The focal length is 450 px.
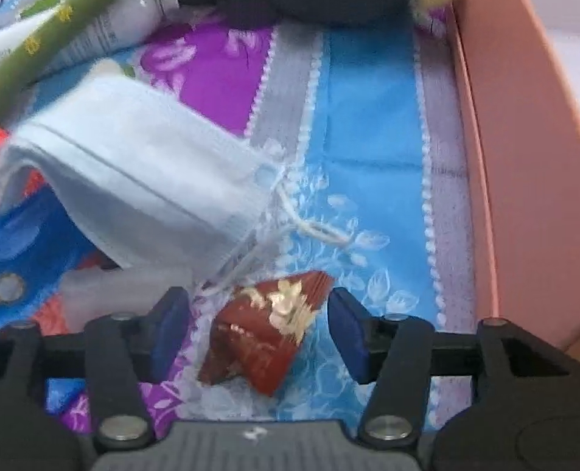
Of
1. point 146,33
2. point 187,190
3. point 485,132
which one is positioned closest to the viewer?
point 187,190

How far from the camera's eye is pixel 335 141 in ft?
0.914

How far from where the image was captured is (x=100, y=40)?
335 mm

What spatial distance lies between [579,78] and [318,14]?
0.733ft

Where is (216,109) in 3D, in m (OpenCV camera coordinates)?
(-0.051, -0.089, 0.306)

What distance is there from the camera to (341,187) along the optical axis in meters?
0.250

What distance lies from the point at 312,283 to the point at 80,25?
28.9cm

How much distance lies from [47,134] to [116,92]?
0.038 metres

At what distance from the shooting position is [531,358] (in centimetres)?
7.8

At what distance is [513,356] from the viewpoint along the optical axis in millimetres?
83

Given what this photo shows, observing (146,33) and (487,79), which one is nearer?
(487,79)

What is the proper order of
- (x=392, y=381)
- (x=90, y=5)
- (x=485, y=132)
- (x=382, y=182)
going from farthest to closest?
1. (x=90, y=5)
2. (x=382, y=182)
3. (x=485, y=132)
4. (x=392, y=381)

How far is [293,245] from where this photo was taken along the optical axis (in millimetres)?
231

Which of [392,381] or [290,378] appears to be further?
[290,378]

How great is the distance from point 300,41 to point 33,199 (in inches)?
9.59

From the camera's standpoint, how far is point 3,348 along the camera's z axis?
2.92 inches

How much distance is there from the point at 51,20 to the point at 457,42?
0.317 m

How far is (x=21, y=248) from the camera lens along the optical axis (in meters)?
0.191

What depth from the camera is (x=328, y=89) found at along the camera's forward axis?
0.312 meters

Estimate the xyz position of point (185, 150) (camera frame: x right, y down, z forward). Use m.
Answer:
(-0.044, -0.035, 0.184)

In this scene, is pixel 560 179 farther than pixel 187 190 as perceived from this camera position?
No

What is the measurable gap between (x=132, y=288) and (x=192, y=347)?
0.044m

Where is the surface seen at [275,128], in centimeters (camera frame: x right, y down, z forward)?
(-0.9, -7.1, 29.2)
